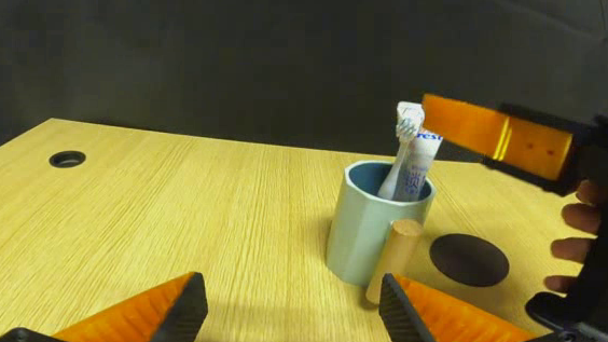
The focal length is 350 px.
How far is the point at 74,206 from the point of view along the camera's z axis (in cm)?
33.7

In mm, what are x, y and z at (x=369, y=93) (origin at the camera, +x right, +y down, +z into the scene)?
(100, -131, 502)

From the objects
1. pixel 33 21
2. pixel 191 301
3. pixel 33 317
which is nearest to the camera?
pixel 191 301

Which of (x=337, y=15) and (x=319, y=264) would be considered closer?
(x=319, y=264)

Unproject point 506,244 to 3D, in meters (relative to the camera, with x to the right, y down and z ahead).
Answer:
(0.259, 0.114, 0.381)

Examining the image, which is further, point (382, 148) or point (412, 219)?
point (382, 148)

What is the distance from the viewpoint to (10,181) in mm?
342

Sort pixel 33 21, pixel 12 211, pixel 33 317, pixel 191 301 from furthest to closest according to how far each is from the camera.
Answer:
pixel 33 21, pixel 12 211, pixel 33 317, pixel 191 301

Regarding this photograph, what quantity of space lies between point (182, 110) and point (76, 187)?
0.223m

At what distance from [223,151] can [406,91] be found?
0.302m

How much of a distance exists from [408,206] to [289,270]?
13.4 centimetres

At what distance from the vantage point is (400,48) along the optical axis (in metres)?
0.456

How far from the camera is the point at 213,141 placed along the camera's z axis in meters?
0.542

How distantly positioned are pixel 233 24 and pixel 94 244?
0.365 metres

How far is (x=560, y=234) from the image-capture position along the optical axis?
1.311 feet

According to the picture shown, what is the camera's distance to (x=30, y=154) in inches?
16.22

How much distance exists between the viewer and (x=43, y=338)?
0.069 metres

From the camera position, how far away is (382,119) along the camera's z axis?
1.740 ft

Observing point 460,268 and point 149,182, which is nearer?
point 460,268

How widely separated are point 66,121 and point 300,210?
1.562 feet

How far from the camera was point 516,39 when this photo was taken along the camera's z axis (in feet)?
1.449

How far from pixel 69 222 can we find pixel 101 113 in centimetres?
28.7

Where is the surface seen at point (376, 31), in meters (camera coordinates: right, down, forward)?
(0.105, -0.219, 0.441)
